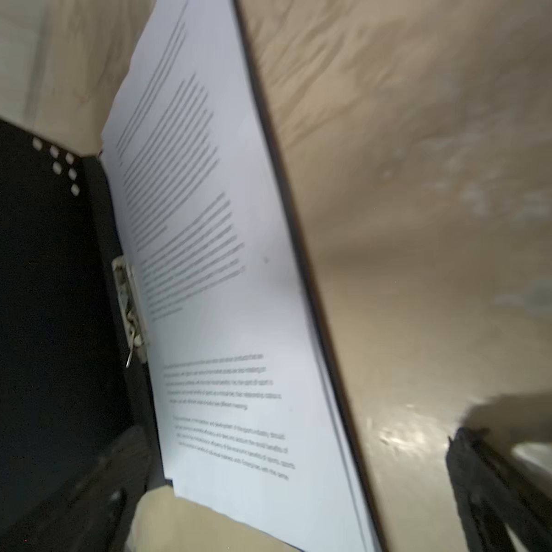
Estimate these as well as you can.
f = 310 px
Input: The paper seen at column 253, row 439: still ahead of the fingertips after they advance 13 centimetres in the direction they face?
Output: nope
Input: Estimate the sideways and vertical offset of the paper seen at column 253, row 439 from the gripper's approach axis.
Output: 2.4 centimetres to the left, 7.2 centimetres down
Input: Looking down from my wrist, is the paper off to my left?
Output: yep
